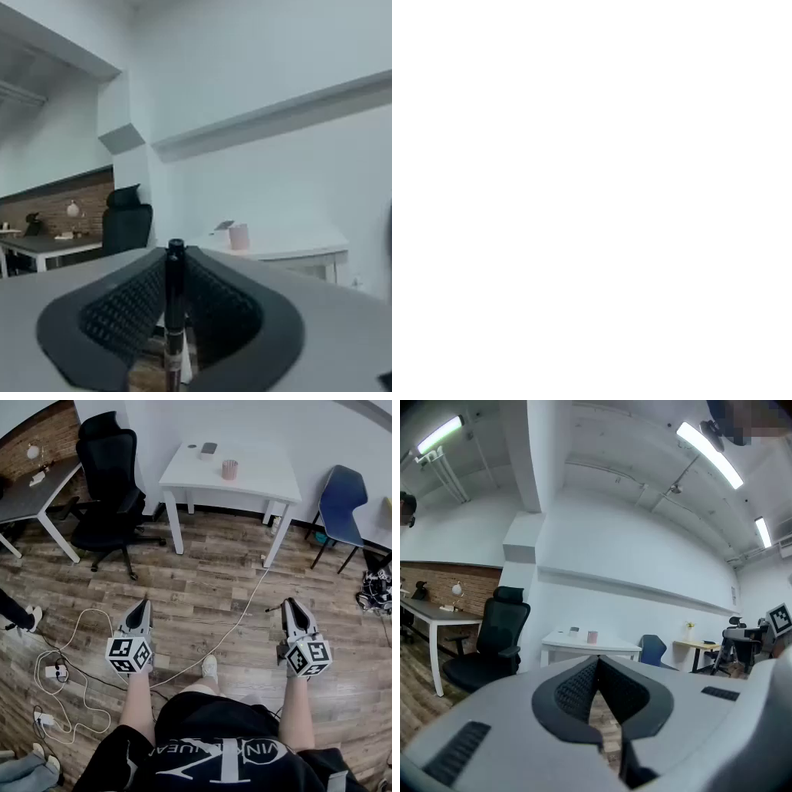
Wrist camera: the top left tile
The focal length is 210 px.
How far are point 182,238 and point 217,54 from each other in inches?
56.09

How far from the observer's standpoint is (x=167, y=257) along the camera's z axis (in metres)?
0.115

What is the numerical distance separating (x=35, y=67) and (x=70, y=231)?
2.534m

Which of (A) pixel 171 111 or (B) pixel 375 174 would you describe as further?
(A) pixel 171 111

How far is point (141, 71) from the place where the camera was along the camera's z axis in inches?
63.83

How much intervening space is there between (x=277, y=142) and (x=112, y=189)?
1607 mm

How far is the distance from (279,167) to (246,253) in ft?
2.330

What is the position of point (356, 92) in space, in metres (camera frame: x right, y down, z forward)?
(1.044, -0.600, 1.038)

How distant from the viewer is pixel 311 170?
1.216 m

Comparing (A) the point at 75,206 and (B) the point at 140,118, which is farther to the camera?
(A) the point at 75,206

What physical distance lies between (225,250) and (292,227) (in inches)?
23.48

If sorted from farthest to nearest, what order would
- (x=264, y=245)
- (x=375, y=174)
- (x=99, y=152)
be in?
(x=99, y=152) → (x=375, y=174) → (x=264, y=245)

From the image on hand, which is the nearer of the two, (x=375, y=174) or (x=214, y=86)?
(x=375, y=174)

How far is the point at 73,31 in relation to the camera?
106.6 centimetres

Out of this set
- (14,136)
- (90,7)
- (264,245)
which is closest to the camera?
(264,245)

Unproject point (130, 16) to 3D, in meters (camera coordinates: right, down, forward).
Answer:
(-0.703, -1.895, 1.642)

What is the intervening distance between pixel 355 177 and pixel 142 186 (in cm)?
144.1

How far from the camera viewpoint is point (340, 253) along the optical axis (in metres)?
0.682

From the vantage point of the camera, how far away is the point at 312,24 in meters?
0.972

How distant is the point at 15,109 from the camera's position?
314.4cm

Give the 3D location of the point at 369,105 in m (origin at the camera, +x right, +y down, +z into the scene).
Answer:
(1.095, -0.496, 1.013)

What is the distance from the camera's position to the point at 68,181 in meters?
2.398

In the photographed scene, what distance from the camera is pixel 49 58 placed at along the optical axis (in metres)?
2.171
